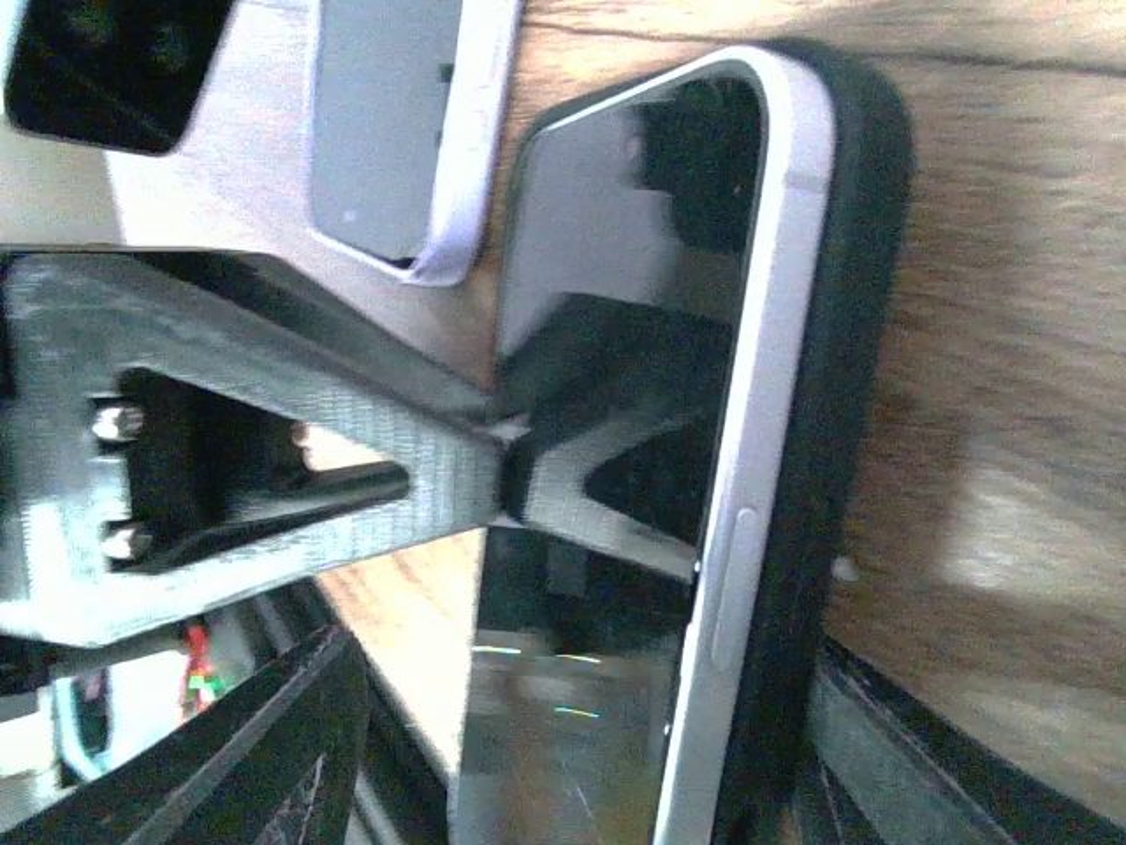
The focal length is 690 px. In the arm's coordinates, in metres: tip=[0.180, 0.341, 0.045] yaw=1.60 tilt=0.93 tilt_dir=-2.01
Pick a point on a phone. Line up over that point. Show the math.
Phone: at (706, 220)
Going straight down, the gripper lands at: (707, 623)
Offset right in the picture: about 0.019 m
Offset up in the picture: about 0.058 m
Picture right, in the arm's axes = (cos(yaw), sin(yaw)) = (cos(1.60), sin(1.60)) = (-0.029, 1.000)
Picture up, in the arm's axes = (-sin(yaw), cos(yaw)) = (-1.000, -0.029)
Move = offset right * picture right + offset up * picture up = 0.019 * (-0.029, 1.000) + 0.058 * (-1.000, -0.029) = (-0.059, 0.017) m
New position = tip + move = (0.180, 0.341) + (-0.059, 0.017) = (0.121, 0.358) m
Length of the move = sqrt((-0.059)^2 + 0.017^2) = 0.061 m
Lined up before moving (within 0.02 m)? 0.061 >= 0.02, so no
